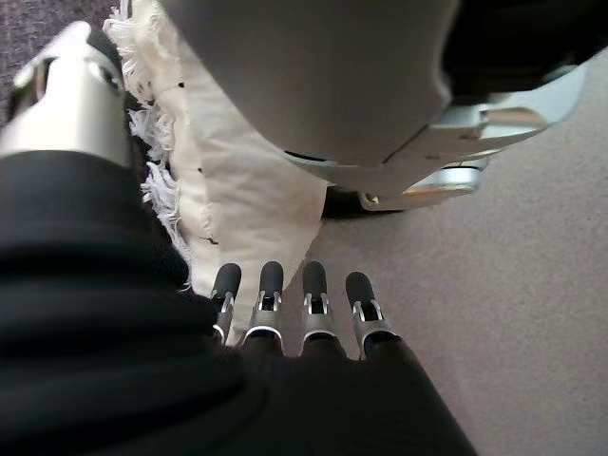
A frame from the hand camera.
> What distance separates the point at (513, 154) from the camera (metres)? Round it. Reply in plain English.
Measured from the camera, the point at (513, 154) is 0.55 metres away.
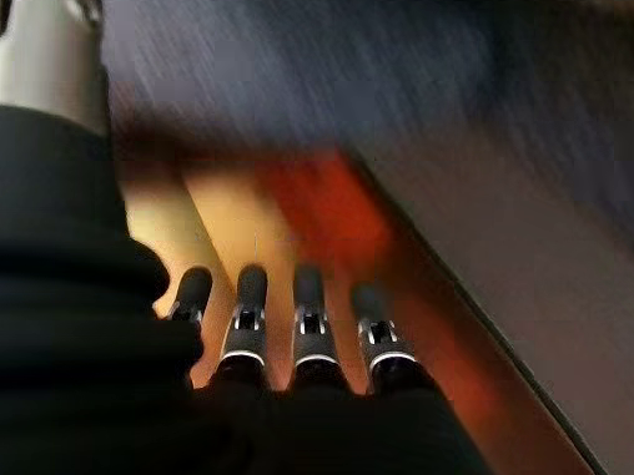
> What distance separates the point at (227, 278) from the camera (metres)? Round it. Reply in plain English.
Measured from the camera, the point at (227, 278) is 0.67 metres away.
